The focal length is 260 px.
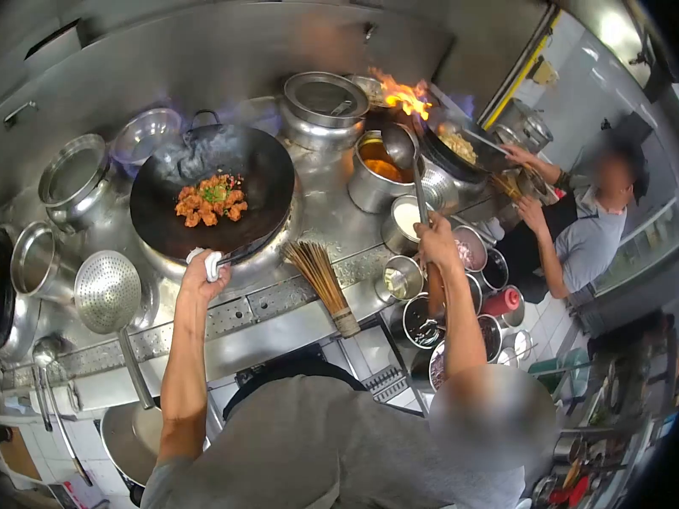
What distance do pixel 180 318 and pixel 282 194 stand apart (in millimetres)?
371

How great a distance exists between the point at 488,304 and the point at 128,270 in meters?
1.131

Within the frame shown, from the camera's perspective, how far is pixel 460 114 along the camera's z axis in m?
1.130

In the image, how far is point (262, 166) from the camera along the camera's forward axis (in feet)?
2.083

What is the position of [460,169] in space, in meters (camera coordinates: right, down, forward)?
(0.512, -0.346, 0.965)

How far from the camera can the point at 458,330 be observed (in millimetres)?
418

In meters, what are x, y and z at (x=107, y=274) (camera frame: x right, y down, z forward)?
(-0.642, 0.065, 0.516)

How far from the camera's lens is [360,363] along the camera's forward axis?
133.1cm

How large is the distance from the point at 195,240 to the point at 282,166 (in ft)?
1.125

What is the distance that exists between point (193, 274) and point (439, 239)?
45.3cm

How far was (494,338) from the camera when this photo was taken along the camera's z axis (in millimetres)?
712

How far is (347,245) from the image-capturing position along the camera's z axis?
0.824 metres

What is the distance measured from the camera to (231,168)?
69.5 cm

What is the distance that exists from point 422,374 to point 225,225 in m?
0.709

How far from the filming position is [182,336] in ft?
1.235

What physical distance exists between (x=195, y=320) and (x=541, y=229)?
1.003 meters

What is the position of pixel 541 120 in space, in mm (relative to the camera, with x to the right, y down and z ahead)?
(1252, -777, 1065)

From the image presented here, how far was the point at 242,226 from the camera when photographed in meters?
0.641
